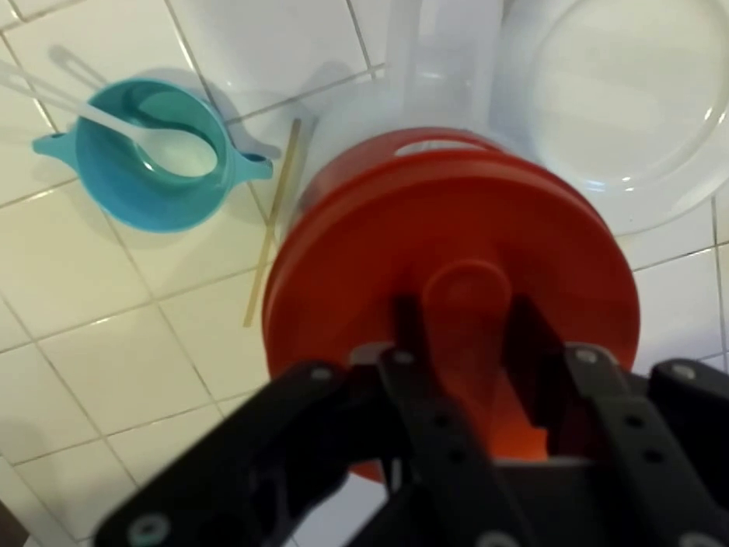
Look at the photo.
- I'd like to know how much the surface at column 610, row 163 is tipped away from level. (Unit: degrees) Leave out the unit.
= 2
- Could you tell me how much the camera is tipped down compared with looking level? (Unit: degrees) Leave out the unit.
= 63
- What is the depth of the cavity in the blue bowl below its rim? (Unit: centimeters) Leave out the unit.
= 5.5
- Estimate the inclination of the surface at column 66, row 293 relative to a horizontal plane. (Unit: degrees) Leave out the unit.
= 0
